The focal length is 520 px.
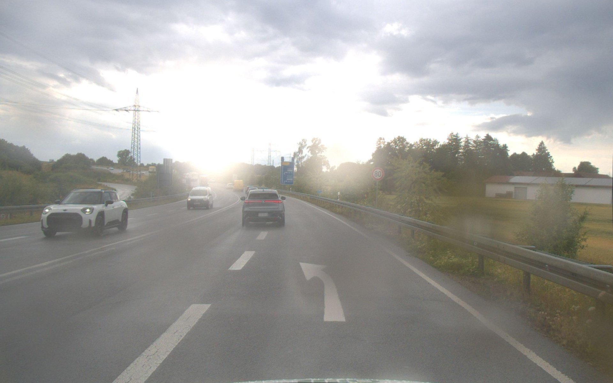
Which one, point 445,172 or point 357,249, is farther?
point 445,172

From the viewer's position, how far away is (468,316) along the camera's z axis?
6.22m

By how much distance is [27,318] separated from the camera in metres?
6.01

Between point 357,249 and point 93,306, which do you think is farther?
point 357,249

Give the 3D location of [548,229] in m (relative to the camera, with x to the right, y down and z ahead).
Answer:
(10.58, 1.73, 23.07)

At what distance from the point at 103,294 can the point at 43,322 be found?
1.67 meters

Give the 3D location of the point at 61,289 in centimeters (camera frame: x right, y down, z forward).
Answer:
(-380, 146, 783)

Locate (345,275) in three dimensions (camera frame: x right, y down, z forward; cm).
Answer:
(60, 148, 916)

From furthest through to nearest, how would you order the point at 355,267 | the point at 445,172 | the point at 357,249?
the point at 445,172
the point at 357,249
the point at 355,267

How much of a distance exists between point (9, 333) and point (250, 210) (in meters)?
14.6

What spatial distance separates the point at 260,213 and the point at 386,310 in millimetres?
13977

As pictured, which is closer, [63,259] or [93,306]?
[93,306]

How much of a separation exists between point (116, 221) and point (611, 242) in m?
46.6

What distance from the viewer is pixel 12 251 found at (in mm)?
12846

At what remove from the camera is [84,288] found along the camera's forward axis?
7.91m

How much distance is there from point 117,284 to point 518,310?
6.02 m

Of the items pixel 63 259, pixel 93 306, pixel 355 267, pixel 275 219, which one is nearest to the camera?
pixel 93 306

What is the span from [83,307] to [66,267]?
365 centimetres

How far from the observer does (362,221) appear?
2343 centimetres

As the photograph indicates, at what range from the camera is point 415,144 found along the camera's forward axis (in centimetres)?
2404

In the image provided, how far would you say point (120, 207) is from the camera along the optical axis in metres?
19.0

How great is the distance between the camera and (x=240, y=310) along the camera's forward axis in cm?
650

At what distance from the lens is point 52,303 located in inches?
274
